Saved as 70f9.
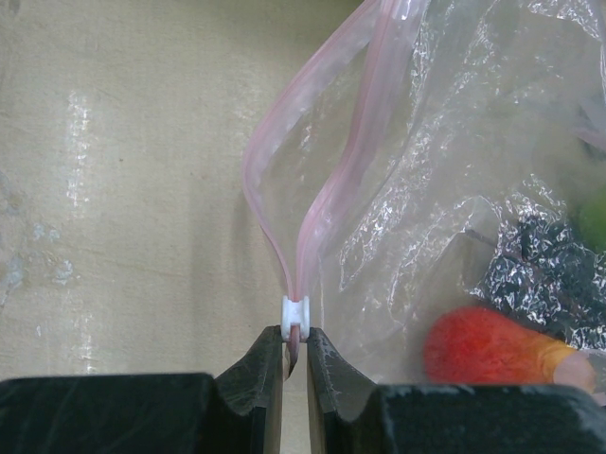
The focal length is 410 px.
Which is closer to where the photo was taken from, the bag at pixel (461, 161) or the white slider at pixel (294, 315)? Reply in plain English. The white slider is nearer.
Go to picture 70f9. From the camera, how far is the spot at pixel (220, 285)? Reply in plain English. Somewhere near 22.8 centimeters.
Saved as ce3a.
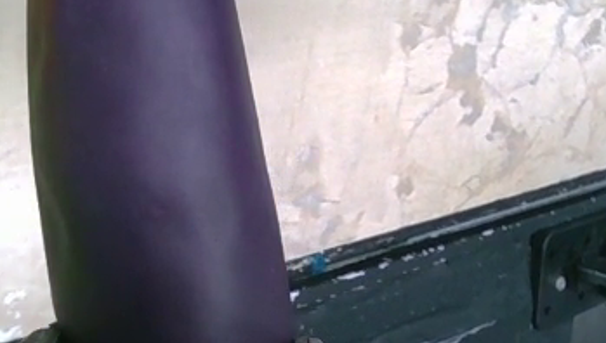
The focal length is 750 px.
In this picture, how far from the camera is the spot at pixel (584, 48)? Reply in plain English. Looks like 50.7 centimeters.
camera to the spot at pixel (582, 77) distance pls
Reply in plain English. The camera is 51.2 centimeters from the spot at pixel (582, 77).
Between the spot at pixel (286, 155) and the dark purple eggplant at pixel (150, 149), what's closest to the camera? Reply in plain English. Looks like the dark purple eggplant at pixel (150, 149).
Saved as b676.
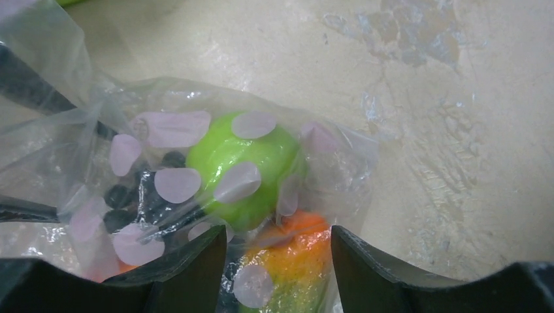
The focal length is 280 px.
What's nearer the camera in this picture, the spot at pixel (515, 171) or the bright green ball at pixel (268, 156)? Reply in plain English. That's the bright green ball at pixel (268, 156).
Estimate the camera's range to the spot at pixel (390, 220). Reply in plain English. Approximately 22.7 centimeters.
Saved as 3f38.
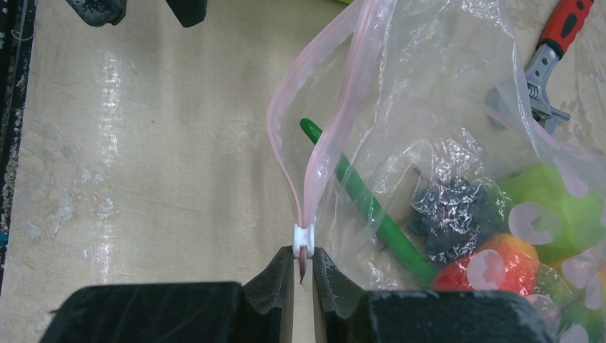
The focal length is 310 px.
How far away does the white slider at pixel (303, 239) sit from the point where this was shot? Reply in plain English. The depth is 13.5 centimeters.
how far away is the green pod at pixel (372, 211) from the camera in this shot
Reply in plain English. 24.6 centimeters or so.
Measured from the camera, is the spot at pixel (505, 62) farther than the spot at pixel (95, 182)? Yes.
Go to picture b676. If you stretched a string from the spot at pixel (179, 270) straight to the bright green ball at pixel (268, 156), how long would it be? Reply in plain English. They're about 9.3 centimeters apart.
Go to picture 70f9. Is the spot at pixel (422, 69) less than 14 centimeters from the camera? No.
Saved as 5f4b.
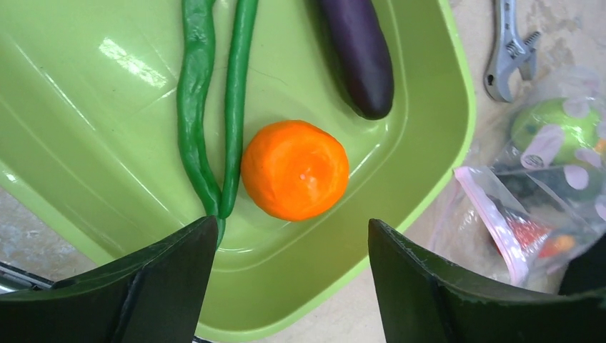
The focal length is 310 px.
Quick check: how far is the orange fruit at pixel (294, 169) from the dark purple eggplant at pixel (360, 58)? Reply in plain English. About 10.4 centimeters, straight-line.
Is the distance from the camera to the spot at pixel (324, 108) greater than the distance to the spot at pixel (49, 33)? Yes.
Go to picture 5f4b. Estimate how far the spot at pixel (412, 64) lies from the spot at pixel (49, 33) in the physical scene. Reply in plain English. It's about 26.9 centimeters.
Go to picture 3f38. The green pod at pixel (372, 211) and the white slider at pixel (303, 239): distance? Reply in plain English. approx 12.2 centimeters
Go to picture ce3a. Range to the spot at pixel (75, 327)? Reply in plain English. 13.0 centimeters or so.
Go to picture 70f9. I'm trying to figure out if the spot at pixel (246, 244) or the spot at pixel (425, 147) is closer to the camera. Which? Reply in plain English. The spot at pixel (246, 244) is closer to the camera.
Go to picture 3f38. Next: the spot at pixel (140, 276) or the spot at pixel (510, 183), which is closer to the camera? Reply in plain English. The spot at pixel (140, 276) is closest.
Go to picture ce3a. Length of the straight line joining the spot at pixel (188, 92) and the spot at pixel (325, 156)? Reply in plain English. Close to 25.6 centimeters.
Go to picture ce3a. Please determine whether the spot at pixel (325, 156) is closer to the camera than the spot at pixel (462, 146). Yes.
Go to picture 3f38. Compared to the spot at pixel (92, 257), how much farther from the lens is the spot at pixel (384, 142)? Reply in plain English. It's 6.9 centimeters deeper.
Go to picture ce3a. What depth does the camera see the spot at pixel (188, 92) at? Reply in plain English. The spot at pixel (188, 92) sits about 12.6 centimeters away.
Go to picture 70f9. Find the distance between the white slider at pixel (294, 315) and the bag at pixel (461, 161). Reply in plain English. About 19.2 centimeters apart.
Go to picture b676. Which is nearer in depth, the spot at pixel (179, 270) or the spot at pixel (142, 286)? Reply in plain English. the spot at pixel (142, 286)
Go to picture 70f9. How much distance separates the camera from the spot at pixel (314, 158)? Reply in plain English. 25.4 centimeters or so.
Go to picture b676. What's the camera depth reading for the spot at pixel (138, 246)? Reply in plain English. I'd estimate 14.8 centimeters.
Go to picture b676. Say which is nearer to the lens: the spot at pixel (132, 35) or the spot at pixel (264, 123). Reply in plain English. I'd say the spot at pixel (264, 123).
